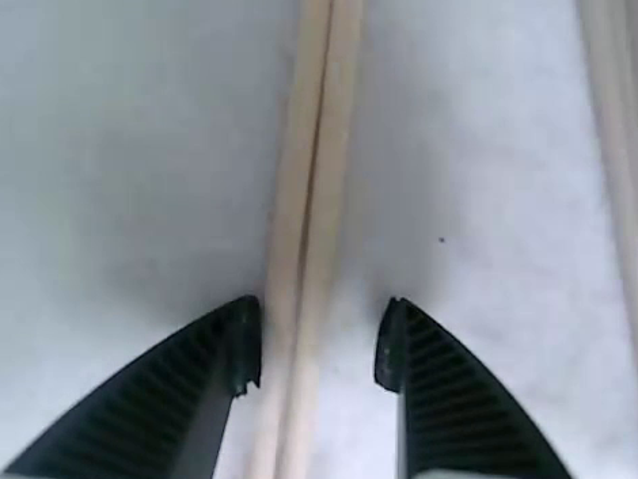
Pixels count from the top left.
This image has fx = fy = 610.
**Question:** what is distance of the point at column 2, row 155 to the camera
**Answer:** 11.5 centimeters

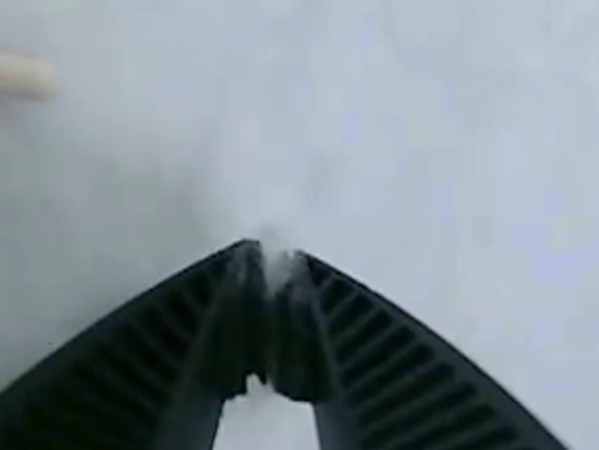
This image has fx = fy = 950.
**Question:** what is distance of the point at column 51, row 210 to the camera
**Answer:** 14.5 centimeters

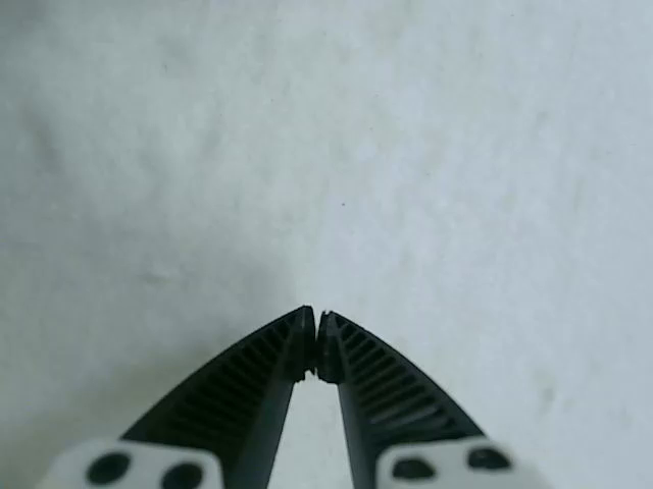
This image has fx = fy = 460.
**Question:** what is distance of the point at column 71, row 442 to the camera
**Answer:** 13.6 centimeters

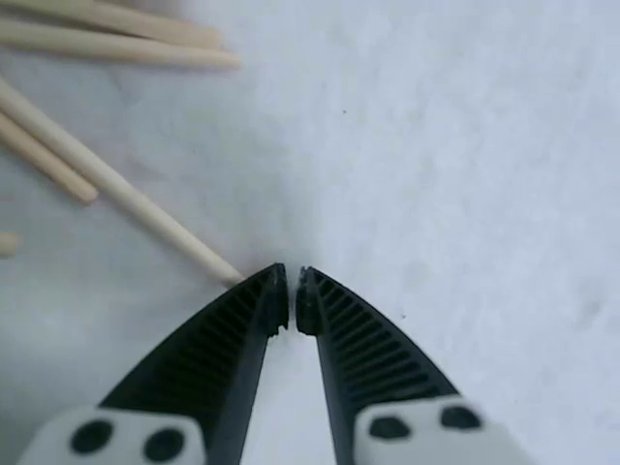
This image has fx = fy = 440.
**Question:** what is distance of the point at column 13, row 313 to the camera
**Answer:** 13.7 centimeters

